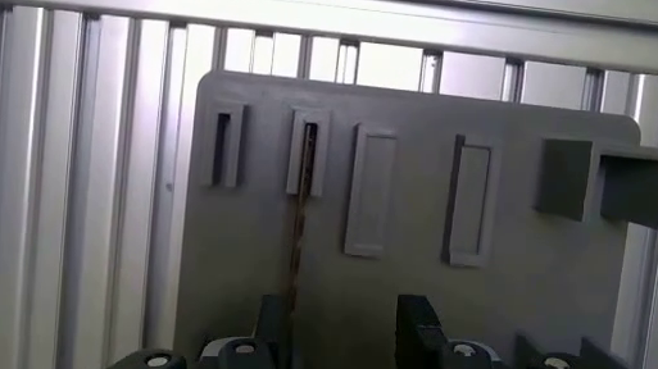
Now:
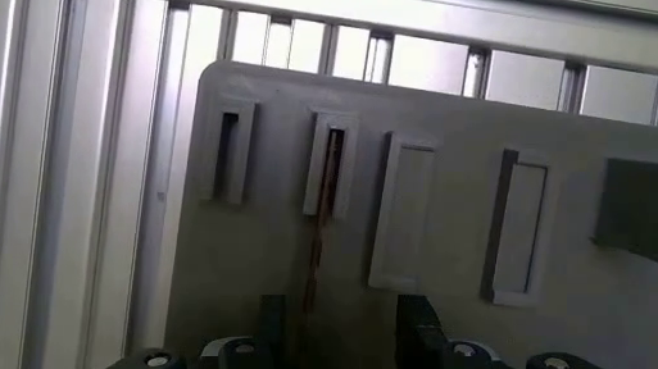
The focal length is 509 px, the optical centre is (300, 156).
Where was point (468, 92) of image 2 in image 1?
[424, 88]
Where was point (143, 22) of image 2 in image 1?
[148, 40]
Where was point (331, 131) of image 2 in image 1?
[306, 125]
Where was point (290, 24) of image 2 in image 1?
[272, 37]
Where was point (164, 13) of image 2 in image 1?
[166, 32]
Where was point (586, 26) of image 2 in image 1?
[523, 28]
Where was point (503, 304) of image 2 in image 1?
[459, 264]
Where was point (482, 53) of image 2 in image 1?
[437, 53]
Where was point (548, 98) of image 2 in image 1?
[493, 89]
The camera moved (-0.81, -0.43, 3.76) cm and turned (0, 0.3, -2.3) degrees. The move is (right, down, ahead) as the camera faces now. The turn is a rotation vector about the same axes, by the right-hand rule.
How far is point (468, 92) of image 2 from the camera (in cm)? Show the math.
In image 1: (424, 88)
Lens distortion: small
With the camera's turn undone = (424, 88) rotated by (0, -0.3, 2.3) degrees = (424, 93)
Parallax in x = 424 - 468 = -44 px
Pixels from centre = 424 - 300 = 124 px
Depth = (focal length * move right - pixels from centre * move ahead) / parallax = (509 * (-0.81) - 124 * 3.76) / (-44) = (-412.29 - 466.24) / (-44) = -878.53 / (-44) = 20.0 cm
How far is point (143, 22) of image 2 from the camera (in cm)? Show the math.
In image 1: (148, 40)
Lens distortion: small
With the camera's turn undone = (148, 40) rotated by (0, -0.3, 2.3) degrees = (150, 34)
Parallax in y = 34 - 22 = 12 px
Pixels from centre = 34 - 156 = -122 px
Depth = (focal length * move down - pixels from centre * move ahead) / parallax = (509 * (-0.43) - (-122) * 3.76) / 12 = (-218.87 - (-458.72)) / 12 = 239.85 / 12 = 20.0 cm
